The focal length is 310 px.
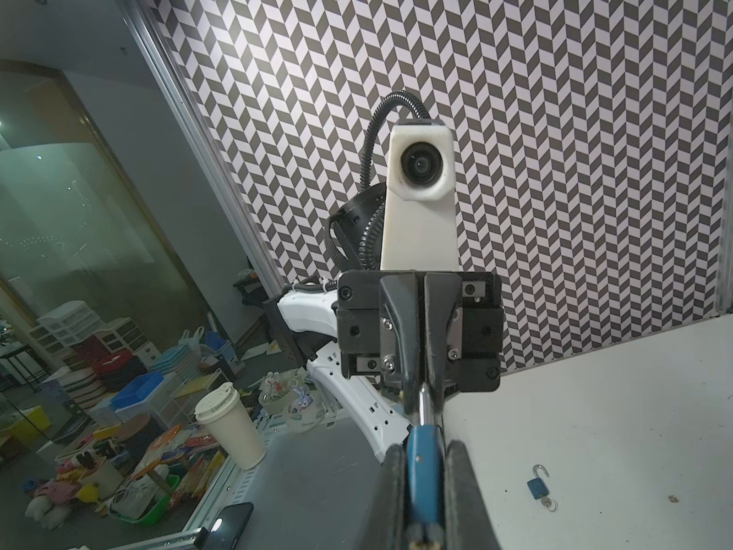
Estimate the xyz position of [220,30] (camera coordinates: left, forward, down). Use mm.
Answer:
(240, 599, -391)

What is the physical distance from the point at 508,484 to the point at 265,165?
0.716m

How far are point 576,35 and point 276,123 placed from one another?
1.811 feet

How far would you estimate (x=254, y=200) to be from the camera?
692mm

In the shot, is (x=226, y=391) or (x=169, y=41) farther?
(x=226, y=391)

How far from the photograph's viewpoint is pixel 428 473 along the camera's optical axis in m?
0.074

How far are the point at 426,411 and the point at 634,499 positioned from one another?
0.539 metres

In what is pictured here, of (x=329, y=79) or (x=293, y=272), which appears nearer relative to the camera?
(x=329, y=79)

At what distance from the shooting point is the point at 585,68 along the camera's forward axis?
0.501m

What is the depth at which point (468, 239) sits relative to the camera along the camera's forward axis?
0.635 m

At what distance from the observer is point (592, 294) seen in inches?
24.67

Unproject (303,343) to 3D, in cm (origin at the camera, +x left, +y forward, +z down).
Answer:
(9.5, 51.2, 10.6)

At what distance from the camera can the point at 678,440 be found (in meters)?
0.409

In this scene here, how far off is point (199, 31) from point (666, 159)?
2.900ft

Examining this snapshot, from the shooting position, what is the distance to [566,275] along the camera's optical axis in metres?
0.624

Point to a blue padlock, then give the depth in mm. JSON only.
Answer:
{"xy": [423, 466], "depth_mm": 75}

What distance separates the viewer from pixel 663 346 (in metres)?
0.571

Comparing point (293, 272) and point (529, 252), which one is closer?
point (529, 252)
